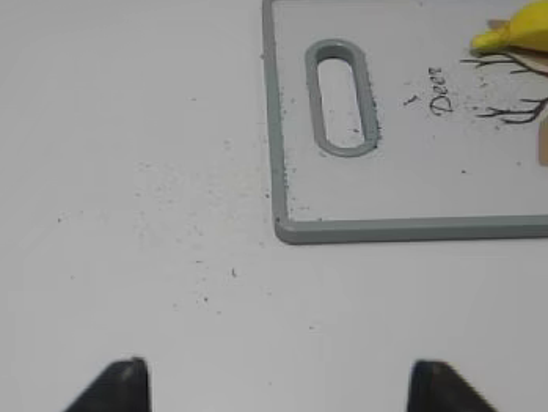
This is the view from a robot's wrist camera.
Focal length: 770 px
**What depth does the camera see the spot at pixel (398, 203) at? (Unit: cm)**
Approximately 44.5 centimeters

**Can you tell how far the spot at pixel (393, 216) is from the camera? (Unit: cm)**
Approximately 43.9 centimeters

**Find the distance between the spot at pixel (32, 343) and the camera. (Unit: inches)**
Approximately 15.3 inches

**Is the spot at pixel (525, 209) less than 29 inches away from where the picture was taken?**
Yes

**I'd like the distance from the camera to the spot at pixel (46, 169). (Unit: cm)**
Approximately 46.6 centimeters

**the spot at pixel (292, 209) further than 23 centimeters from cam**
Yes

